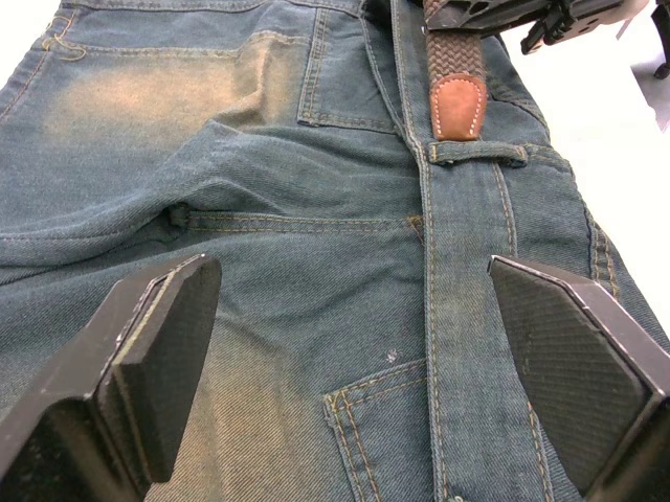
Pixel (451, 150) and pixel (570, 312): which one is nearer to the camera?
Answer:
Pixel (570, 312).
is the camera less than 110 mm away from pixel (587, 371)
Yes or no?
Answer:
Yes.
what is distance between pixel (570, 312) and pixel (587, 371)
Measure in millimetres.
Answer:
About 10 mm.
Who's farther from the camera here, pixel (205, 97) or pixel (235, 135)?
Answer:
Pixel (205, 97).
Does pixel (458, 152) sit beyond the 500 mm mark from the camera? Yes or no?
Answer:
No.
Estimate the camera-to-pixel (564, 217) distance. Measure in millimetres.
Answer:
About 215 mm.
